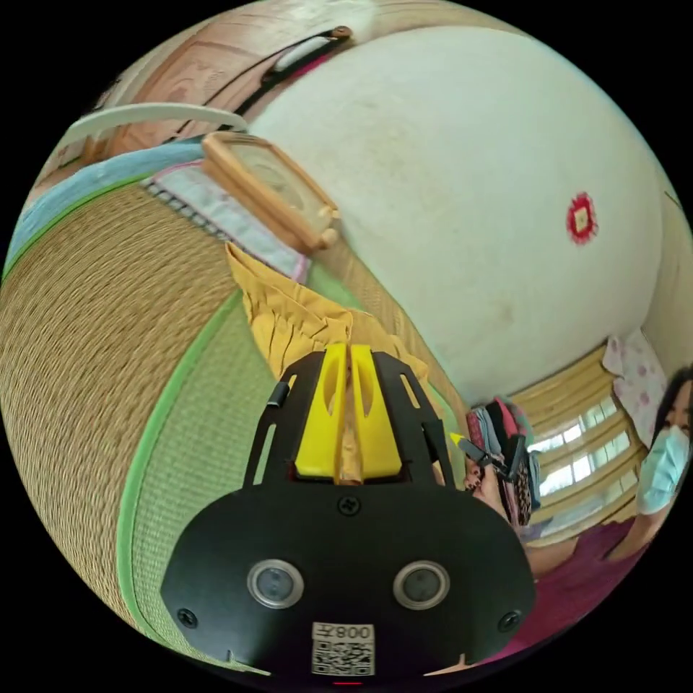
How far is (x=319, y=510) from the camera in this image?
0.045 metres

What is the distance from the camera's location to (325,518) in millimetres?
43

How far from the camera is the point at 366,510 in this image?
4.5cm

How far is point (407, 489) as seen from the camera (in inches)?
1.97

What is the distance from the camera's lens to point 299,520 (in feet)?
0.140

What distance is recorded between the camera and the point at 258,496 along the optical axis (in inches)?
1.85

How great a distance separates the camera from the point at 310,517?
1.71 inches
